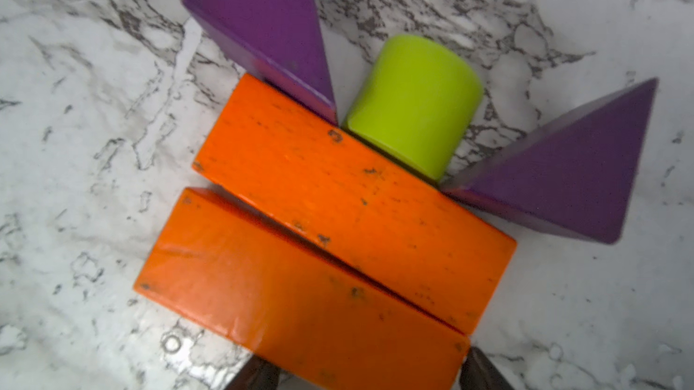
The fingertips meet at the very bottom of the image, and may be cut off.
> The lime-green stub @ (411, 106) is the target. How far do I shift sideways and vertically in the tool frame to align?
0.010 metres to the right, then 0.069 metres up
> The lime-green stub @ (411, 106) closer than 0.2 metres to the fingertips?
yes
